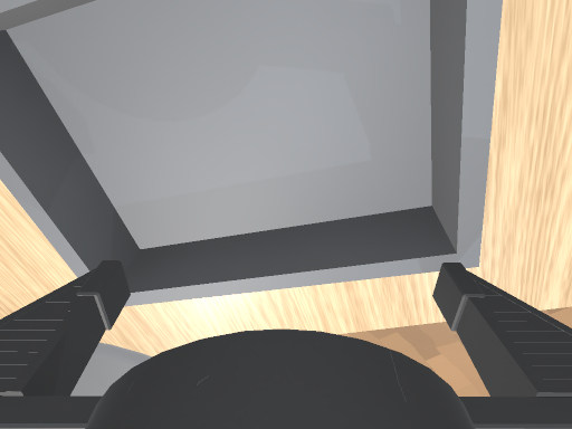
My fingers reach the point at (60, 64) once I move 7.3 cm left, 5.9 cm up and 3.8 cm forward.
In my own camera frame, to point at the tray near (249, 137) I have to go up.
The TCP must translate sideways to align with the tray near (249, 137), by 1.2 cm left.
